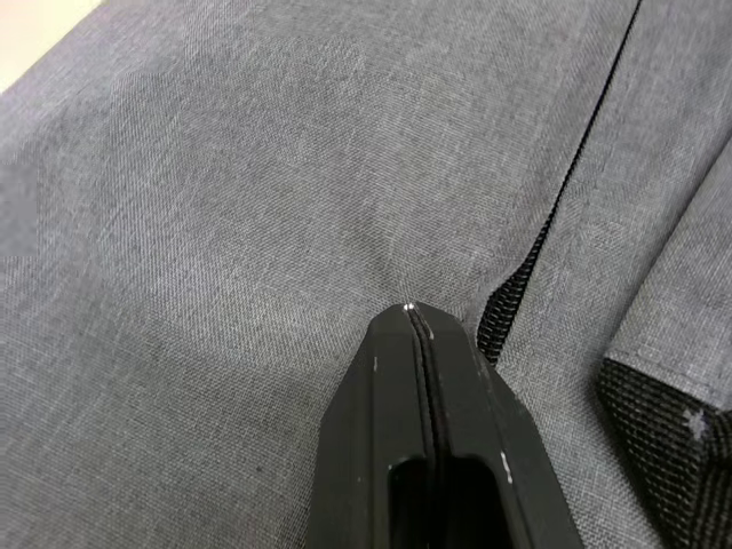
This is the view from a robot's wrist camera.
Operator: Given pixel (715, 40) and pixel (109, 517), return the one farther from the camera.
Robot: Pixel (715, 40)
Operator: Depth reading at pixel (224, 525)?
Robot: 8.2 cm
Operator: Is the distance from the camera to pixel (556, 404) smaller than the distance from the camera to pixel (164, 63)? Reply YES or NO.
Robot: YES
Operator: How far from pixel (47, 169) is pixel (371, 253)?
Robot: 8.0 cm
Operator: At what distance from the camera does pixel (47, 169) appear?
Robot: 10.6 cm
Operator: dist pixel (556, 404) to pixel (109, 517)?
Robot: 8.7 cm
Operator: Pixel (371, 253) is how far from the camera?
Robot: 10.0 cm
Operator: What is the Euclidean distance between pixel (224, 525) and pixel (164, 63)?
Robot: 10.7 cm
